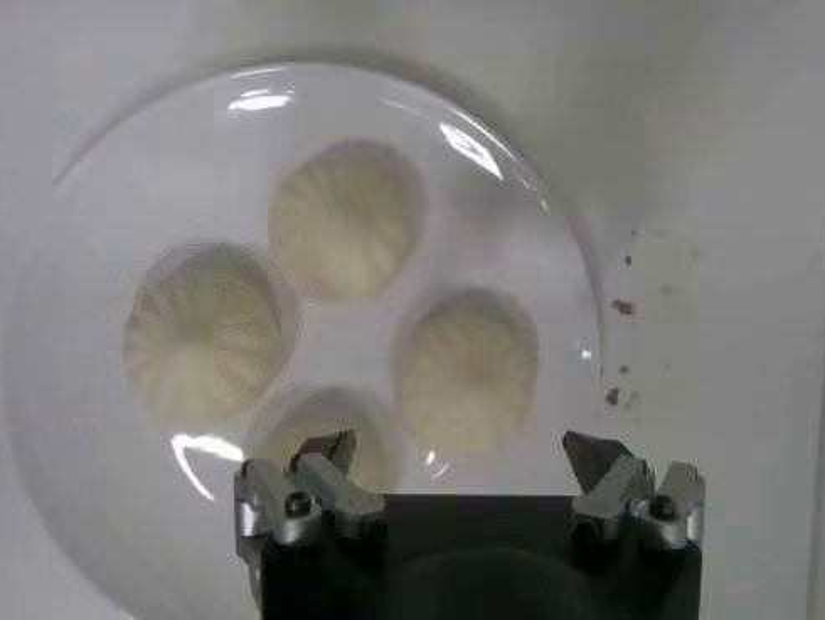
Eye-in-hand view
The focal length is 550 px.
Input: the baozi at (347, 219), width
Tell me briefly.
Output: About 9.2 centimeters across.
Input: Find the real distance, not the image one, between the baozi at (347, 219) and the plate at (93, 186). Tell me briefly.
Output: 12.8 centimeters
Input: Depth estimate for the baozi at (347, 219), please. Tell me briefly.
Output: The baozi at (347, 219) sits about 30.9 centimeters away.
